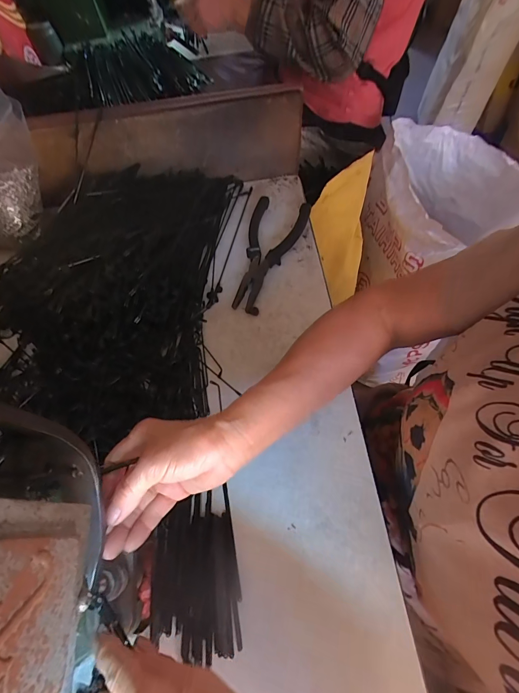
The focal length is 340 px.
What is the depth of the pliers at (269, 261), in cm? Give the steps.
Opposite edges: (305, 202), (254, 316)
True size parallel to the image plane ≈ 16.2 cm
Size in pixels = √((305 - 254)² + (316 - 202)²) = 125 px
Depth = focal length · true size / size in pixels = 340 · 16.2 / 125 = 44.1 cm
